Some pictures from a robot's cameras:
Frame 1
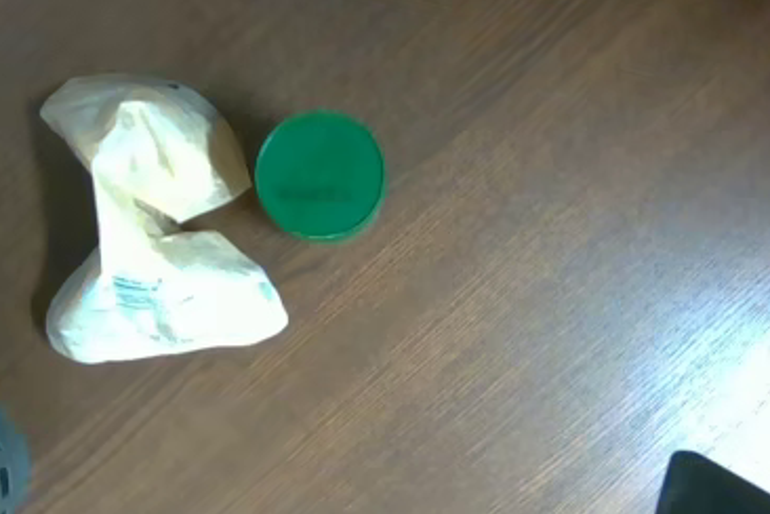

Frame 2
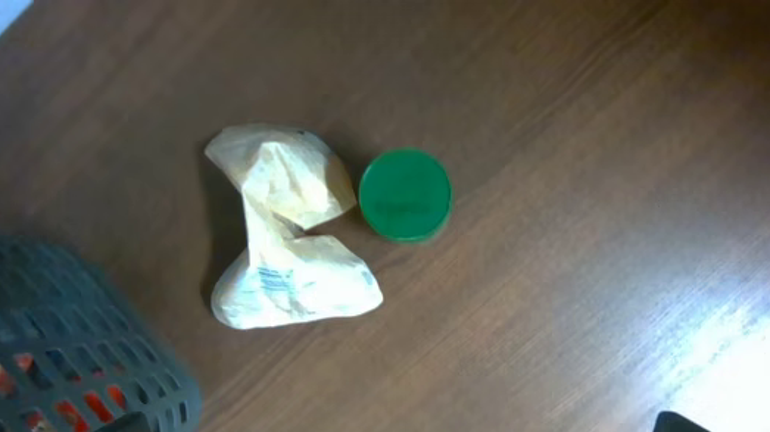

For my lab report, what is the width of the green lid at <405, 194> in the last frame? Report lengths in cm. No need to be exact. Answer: 7
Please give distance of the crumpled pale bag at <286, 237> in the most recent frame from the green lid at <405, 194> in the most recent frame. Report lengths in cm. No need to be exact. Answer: 10
